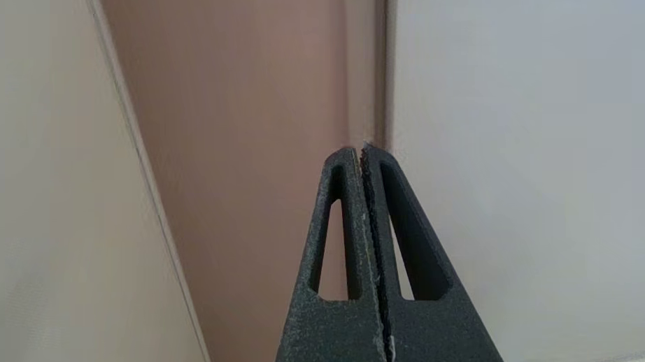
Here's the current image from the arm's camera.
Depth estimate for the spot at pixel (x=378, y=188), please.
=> 113 mm
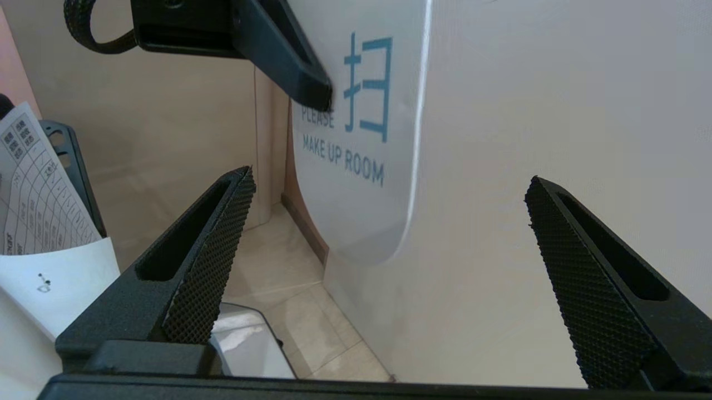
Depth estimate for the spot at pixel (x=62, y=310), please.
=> 166 mm
